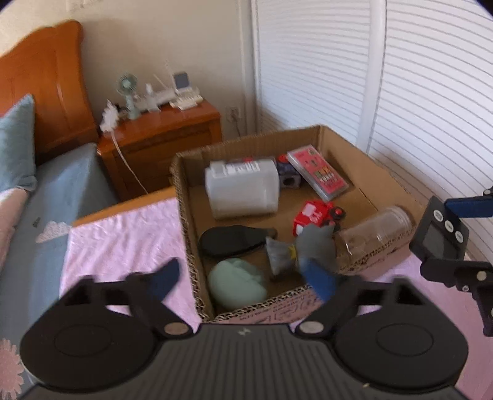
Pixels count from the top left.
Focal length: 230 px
Q: Of the two, the cardboard box and the red toy car, which is closest to the camera? Reply in plain English.
A: Looks like the red toy car.
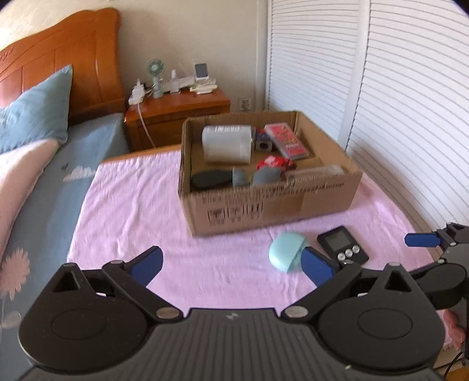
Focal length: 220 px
Q: Of the two, the cardboard box and the red card case, which is closest to the camera? Reply in plain English.
A: Looks like the cardboard box.
